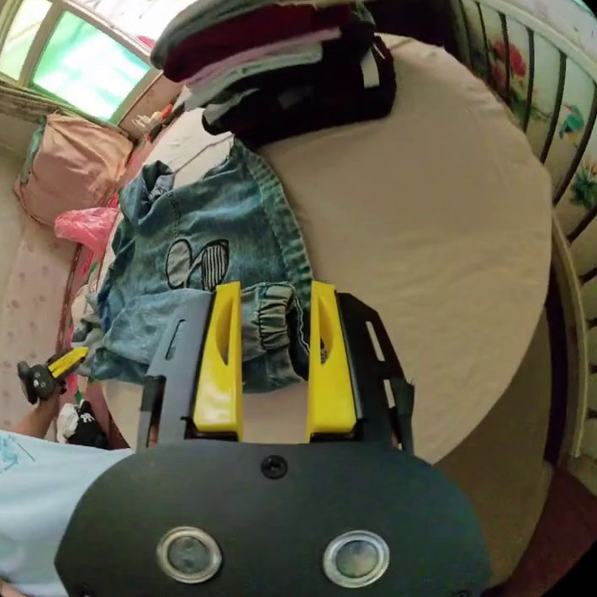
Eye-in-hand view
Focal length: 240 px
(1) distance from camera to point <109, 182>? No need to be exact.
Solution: 142cm
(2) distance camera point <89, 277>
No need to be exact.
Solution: 126cm
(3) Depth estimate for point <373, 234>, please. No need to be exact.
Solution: 30cm
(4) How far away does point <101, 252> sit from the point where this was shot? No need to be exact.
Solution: 99cm
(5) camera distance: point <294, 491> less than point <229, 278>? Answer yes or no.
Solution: yes
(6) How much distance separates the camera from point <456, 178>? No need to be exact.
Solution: 26cm
